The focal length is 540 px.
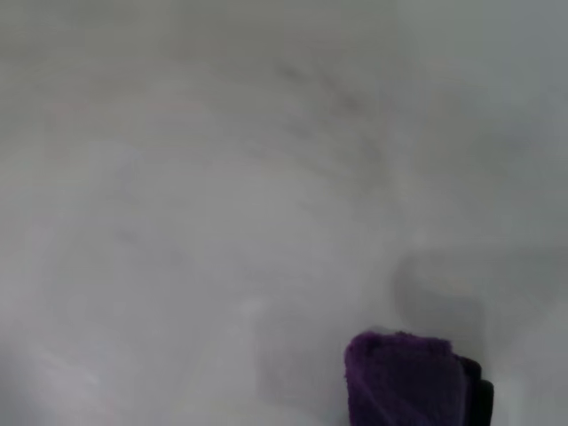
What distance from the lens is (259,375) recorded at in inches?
8.13

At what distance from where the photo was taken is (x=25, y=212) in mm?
209

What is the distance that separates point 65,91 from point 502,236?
193mm

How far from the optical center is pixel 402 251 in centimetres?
22.5

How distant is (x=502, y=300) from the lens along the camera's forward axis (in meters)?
0.225

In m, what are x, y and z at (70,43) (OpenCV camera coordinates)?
(-0.093, -0.072, 0.229)

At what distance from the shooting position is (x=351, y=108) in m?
0.238

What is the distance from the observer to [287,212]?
223mm

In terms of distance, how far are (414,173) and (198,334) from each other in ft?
0.372

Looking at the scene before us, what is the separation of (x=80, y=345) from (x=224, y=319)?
0.053 metres

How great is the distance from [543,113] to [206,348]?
0.183m

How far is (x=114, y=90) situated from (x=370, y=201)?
0.117 metres

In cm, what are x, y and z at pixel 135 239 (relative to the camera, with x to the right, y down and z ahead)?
(-6.1, 1.0, 21.2)

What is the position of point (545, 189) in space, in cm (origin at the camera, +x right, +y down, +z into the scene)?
(11.3, -1.1, 24.0)

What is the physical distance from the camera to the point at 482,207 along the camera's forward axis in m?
0.234

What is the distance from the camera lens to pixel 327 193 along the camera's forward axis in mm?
227

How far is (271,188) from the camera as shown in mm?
225

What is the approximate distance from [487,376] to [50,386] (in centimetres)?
16.7
